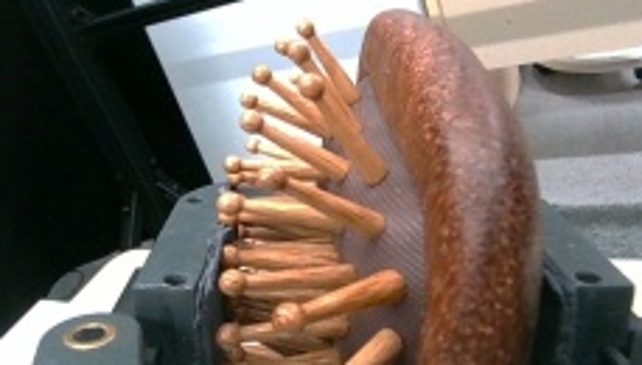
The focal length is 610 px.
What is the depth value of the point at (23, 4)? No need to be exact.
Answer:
1.3 m
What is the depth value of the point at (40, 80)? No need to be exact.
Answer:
1.4 m
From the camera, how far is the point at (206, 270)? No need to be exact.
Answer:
0.1 m
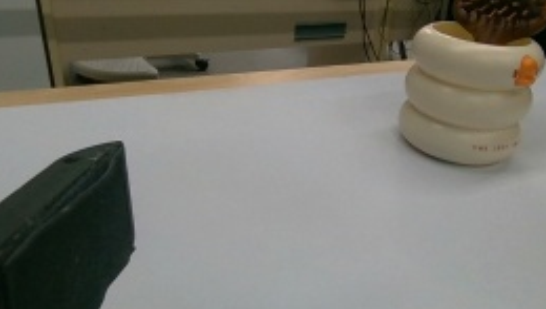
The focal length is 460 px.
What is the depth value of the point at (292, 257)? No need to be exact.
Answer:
0.3 m
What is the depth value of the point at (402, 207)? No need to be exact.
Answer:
0.3 m
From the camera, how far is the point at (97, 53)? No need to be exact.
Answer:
1.4 m
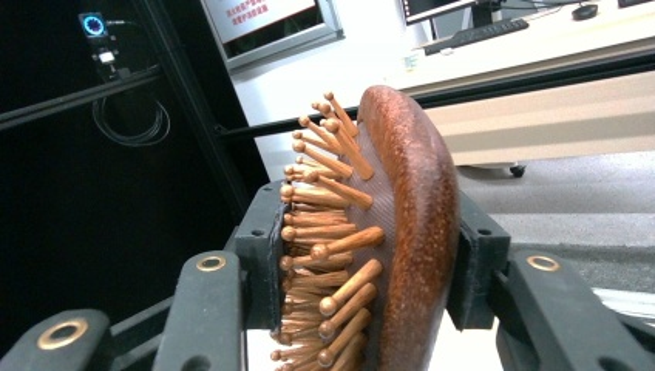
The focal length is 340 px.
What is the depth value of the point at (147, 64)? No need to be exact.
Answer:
1.3 m
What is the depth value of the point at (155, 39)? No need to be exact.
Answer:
1.2 m
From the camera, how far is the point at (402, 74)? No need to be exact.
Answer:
1.2 m
